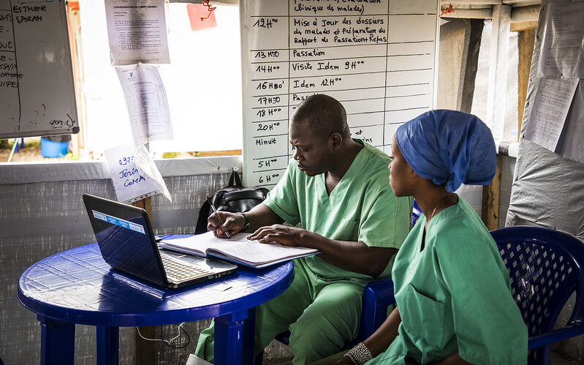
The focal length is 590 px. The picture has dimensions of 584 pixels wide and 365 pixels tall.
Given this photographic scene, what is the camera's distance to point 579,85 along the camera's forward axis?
2957 millimetres

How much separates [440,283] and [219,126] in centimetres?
196

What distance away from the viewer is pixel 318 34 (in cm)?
322

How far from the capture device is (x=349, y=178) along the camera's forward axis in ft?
7.95

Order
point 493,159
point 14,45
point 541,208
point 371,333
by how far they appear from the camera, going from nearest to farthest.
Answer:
point 493,159 → point 371,333 → point 14,45 → point 541,208

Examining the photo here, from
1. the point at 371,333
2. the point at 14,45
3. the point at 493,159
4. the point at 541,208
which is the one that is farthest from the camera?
the point at 541,208

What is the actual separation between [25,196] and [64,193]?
18 centimetres

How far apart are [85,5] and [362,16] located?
4.88ft

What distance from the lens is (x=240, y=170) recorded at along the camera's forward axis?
10.6ft

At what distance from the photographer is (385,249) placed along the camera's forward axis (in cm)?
220

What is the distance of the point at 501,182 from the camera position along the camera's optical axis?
3.86m

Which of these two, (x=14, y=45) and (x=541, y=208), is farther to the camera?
(x=541, y=208)

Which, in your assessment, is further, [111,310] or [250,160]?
[250,160]

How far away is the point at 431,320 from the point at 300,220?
1.26m

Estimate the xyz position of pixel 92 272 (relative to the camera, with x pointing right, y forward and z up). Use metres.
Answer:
(-0.67, 1.97, -0.30)

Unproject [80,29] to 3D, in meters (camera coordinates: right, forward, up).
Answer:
(-1.06, 2.94, 0.77)

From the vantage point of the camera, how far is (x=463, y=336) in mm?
1480

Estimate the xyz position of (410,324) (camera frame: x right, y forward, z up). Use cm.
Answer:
(33, 166, -40)

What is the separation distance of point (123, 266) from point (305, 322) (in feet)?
2.26

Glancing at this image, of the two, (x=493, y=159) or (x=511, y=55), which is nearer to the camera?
(x=493, y=159)

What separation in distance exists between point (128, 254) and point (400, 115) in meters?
2.11

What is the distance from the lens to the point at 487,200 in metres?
3.90

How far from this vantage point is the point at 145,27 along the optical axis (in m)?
2.90
